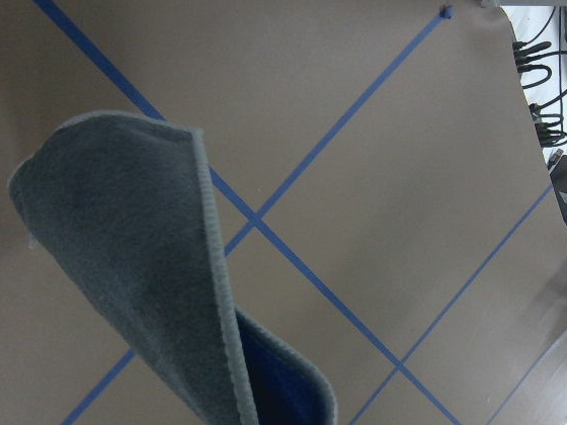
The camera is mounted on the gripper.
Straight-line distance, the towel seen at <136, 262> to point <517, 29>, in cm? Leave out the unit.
74.1
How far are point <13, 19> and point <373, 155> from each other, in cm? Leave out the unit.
38.2
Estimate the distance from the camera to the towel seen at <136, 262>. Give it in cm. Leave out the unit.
17.9
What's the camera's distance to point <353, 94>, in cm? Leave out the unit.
51.7
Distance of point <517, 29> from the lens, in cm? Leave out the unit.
71.6
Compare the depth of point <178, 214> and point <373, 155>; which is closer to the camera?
point <178, 214>
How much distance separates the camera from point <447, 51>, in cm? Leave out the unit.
56.6
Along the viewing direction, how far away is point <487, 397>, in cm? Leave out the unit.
94.2
